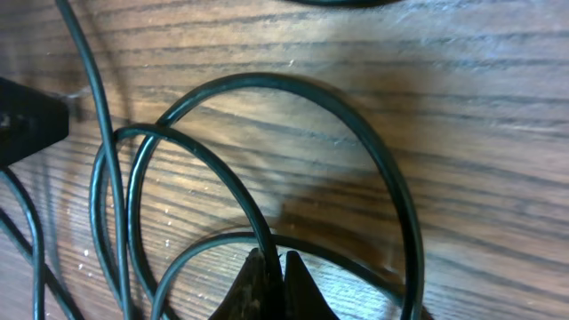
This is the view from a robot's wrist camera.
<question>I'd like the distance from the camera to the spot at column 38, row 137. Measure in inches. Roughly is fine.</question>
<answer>5 inches</answer>
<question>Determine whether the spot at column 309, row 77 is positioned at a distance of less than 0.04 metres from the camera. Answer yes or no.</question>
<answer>no</answer>
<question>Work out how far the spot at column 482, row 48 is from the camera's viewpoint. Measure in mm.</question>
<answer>75 millimetres</answer>
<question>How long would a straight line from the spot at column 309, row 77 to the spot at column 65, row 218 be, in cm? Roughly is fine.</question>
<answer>14 centimetres</answer>
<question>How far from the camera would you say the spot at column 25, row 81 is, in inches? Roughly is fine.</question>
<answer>5 inches</answer>
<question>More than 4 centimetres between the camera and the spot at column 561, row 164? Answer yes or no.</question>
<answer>yes</answer>
